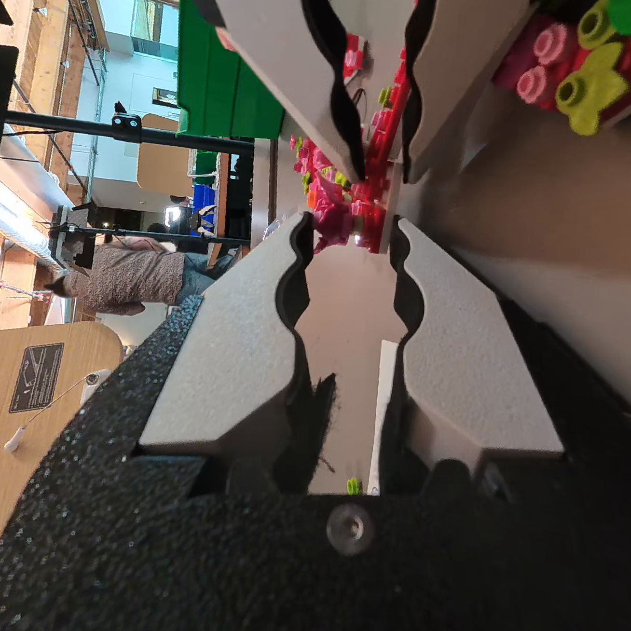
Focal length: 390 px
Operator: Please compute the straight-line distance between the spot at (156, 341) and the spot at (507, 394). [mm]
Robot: ~71 mm
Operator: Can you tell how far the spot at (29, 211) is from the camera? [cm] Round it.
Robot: ~516 cm
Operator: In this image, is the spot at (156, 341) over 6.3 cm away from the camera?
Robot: yep
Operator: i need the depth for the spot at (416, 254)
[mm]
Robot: ~106 mm
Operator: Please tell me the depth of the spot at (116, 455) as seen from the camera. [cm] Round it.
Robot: ~7 cm
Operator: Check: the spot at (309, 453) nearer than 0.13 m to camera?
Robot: nope
